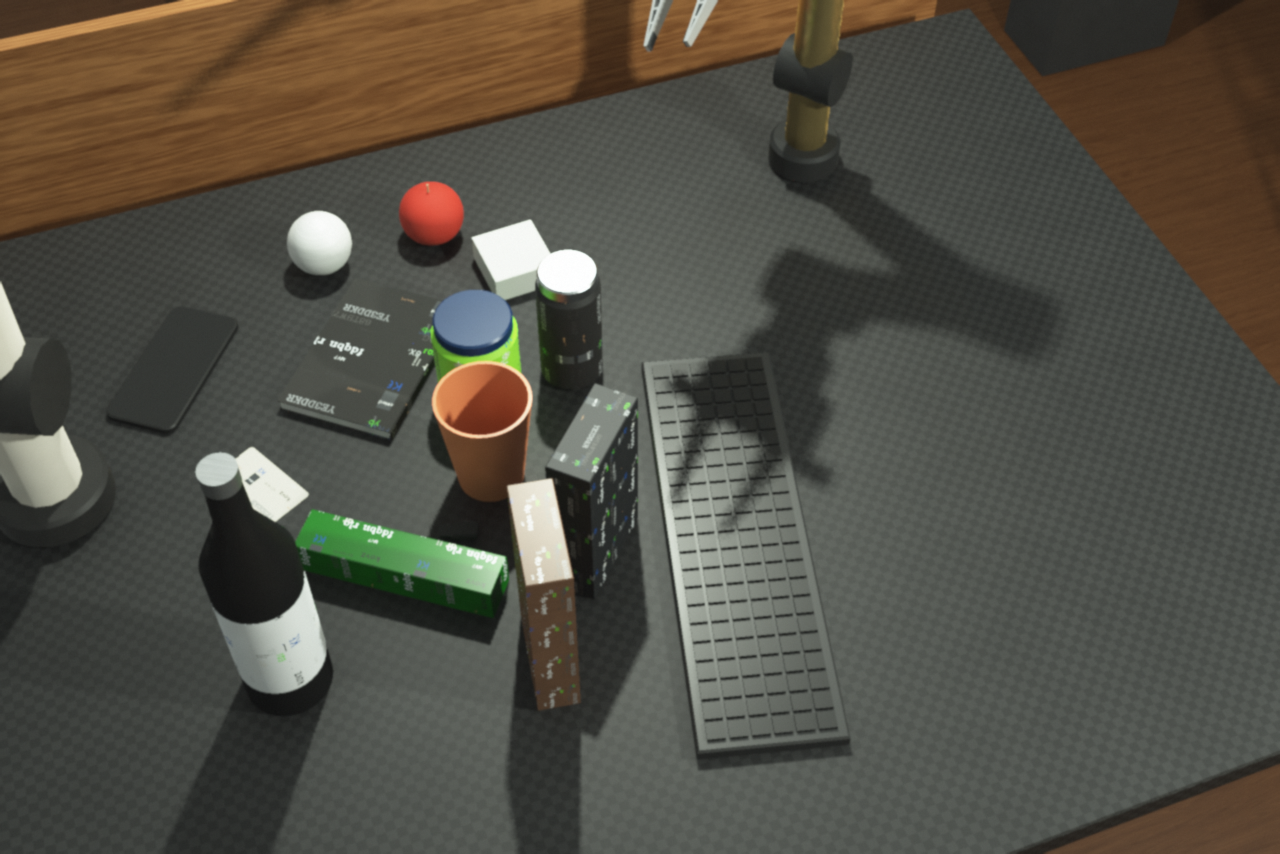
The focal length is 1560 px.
Tell me the distance from the viewpoint to the cup near x=485, y=411.
A: 10.6 feet B: 4.8 feet

B

Is it the case that the box near x=510, y=258 lies farther from the camera than the bottle near x=261, y=597?
A: Yes B: No

A

Let me know whether the ball near x=319, y=243 is farther from the camera than 2.8 feet.
A: Yes B: No

A

What's the distance to pixel x=1176, y=239 from the camera position?
A: 4.8 feet B: 9.3 feet

B

quick check: pixel x=23, y=599 or pixel x=1126, y=227 closer to cam?
A: pixel x=1126, y=227 B: pixel x=23, y=599

B

What's the depth to pixel x=7, y=496?
A: 6.7 feet B: 4.7 feet C: 9.6 feet D: 13.8 feet

B

Checking: how far is the bottle near x=261, y=597 from the ball near x=319, y=243?
A: 1.0 feet B: 1.7 feet

B

Looking at this photo, what's the depth of pixel x=45, y=525?
A: 6.6 feet B: 4.7 feet

B

